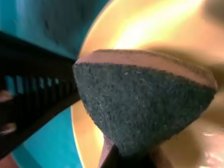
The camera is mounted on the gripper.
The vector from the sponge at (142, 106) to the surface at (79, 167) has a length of sixteen centimetres.
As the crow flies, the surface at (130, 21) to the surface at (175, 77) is six centimetres.
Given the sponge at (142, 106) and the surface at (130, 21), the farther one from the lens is the surface at (130, 21).
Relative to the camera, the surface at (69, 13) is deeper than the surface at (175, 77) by ten centimetres.
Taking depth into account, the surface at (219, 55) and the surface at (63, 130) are seventeen centimetres apart.
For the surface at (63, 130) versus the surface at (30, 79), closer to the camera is the surface at (30, 79).
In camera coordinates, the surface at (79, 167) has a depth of twenty centimetres.
